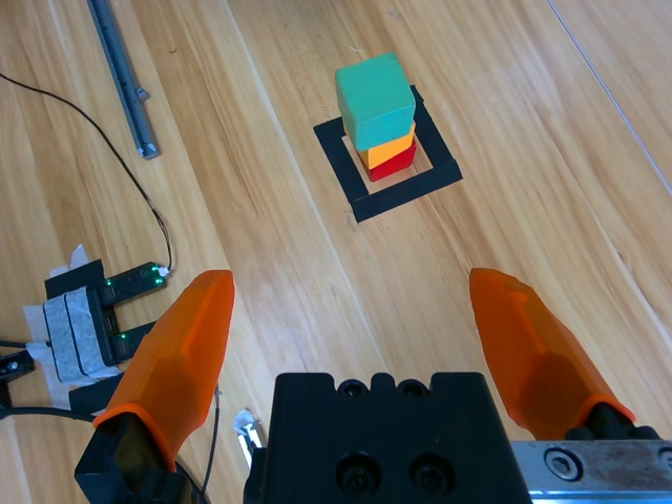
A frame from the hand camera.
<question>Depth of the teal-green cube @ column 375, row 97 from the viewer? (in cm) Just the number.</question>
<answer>25.4</answer>
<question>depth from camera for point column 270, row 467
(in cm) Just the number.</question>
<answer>6.6</answer>
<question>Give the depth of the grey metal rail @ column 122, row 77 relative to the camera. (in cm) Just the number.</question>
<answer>39.1</answer>
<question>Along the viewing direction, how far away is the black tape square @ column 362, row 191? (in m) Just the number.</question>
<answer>0.369</answer>
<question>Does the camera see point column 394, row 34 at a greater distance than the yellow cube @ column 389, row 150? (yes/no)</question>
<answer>yes</answer>
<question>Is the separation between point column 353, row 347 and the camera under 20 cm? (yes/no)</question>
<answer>no</answer>
